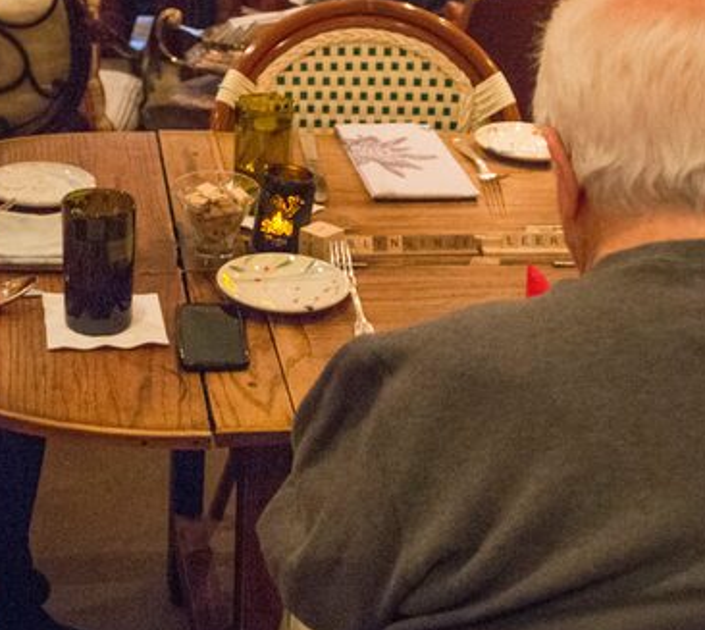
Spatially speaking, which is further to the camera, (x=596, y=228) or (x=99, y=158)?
(x=99, y=158)

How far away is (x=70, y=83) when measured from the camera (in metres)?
2.88

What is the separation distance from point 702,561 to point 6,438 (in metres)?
1.39

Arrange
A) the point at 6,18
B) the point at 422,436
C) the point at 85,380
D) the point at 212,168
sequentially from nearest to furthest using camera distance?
1. the point at 422,436
2. the point at 85,380
3. the point at 212,168
4. the point at 6,18

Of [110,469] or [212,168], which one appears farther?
[110,469]

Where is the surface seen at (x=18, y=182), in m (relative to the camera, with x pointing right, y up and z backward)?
(-0.48, 0.19, -2.02)

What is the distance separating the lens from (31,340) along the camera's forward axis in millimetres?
1651

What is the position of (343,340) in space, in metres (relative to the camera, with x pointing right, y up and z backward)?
(-0.01, -0.03, -1.69)

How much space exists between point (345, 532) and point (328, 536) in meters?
0.02

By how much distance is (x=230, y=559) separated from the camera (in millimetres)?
2652

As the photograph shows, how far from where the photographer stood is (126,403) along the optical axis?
153cm

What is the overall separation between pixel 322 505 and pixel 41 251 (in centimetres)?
94

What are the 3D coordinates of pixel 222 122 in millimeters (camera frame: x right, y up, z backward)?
(-219, 321, -2384)

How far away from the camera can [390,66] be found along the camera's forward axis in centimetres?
253

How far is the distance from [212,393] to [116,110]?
199 centimetres

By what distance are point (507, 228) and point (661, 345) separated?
1106 mm

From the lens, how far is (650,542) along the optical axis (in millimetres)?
904

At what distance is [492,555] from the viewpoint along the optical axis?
92cm

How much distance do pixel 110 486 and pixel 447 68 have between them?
1.05 m

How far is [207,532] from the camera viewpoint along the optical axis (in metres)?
2.35

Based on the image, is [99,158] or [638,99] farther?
[99,158]

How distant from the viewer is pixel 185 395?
156 cm

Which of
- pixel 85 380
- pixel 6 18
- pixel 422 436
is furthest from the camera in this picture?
pixel 6 18
